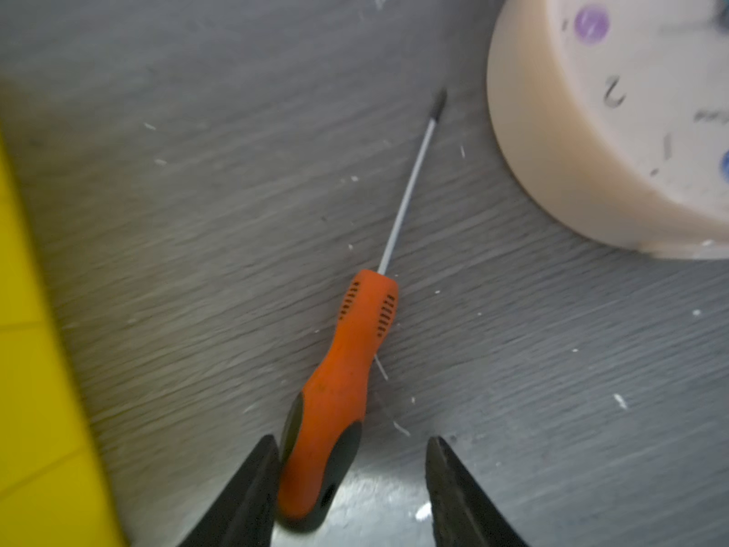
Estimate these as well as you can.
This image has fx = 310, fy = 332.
the clock at x=598, y=180 camera distance ... 8.7 centimeters
the surface at x=622, y=277 camera distance ... 11.7 centimeters
the screwdriver at x=350, y=360 camera distance ... 9.6 centimeters
the surface at x=274, y=28 camera distance ... 11.8 centimeters
the surface at x=28, y=325 camera distance ... 10.6 centimeters
the surface at x=617, y=263 camera distance ... 11.7 centimeters
sensor-to-surface at x=480, y=98 distance ... 11.7 centimeters
depth of the surface at x=490, y=57 ... 11.0 centimeters
